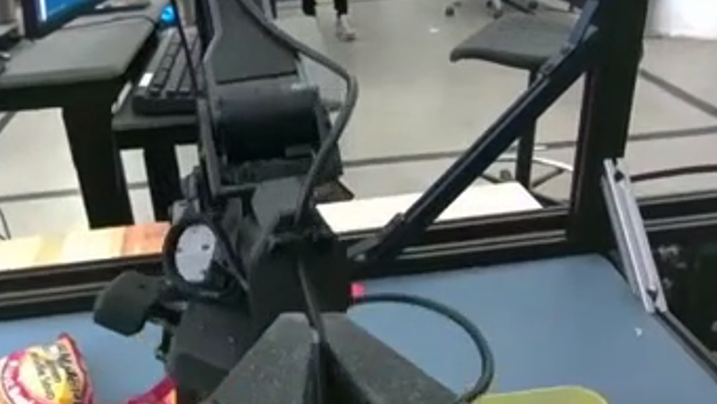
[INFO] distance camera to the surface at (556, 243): 29.4 inches
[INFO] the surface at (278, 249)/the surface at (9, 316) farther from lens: The surface at (9, 316)
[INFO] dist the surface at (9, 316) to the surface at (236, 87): 16.6 inches
